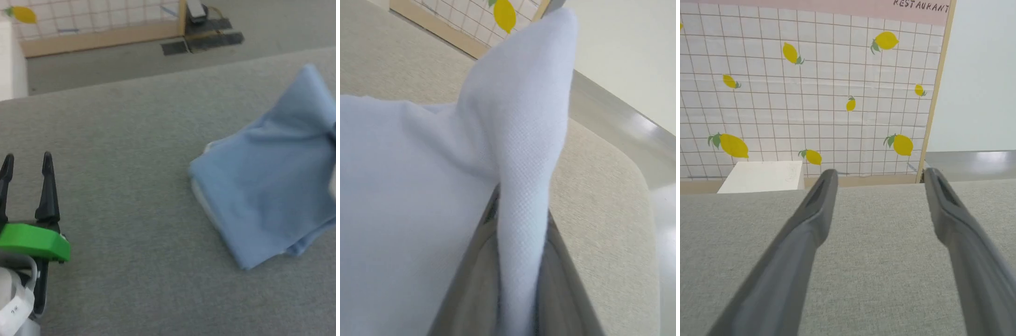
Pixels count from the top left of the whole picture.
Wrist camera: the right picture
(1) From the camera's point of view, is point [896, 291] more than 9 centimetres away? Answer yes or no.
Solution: Yes
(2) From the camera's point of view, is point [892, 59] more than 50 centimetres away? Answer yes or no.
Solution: Yes
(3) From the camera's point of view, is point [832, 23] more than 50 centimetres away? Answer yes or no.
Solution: Yes
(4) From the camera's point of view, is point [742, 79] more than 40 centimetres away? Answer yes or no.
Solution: Yes
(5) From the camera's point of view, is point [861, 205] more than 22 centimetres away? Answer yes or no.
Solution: Yes
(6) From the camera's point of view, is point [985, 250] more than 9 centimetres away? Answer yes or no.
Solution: No
